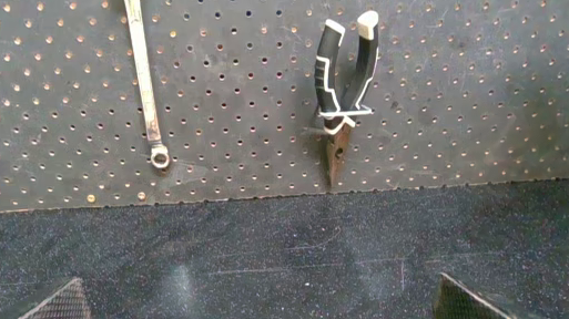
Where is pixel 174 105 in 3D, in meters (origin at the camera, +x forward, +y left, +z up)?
(0.326, 0.102, 0.050)

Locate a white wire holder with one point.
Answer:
(347, 114)

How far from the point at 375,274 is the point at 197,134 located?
0.657 ft

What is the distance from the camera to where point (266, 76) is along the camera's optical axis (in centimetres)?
32.7

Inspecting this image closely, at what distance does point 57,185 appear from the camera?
1.123 feet

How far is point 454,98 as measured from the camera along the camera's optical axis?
1.193ft

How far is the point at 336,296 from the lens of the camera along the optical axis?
27.7 centimetres

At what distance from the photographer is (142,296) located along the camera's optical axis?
26.7 cm

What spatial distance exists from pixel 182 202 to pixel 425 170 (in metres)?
0.259

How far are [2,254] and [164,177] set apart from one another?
15.9 centimetres

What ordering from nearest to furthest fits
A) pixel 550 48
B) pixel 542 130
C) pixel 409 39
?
pixel 409 39 < pixel 550 48 < pixel 542 130

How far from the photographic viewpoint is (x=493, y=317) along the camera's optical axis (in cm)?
7.5

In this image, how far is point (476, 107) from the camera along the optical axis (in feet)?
1.219

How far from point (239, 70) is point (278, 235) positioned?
0.508ft

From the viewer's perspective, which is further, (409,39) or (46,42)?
(409,39)

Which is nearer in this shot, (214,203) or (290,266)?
(290,266)

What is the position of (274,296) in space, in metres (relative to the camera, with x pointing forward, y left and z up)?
(0.274, 0.008, -0.105)

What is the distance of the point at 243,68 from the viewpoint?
0.320m
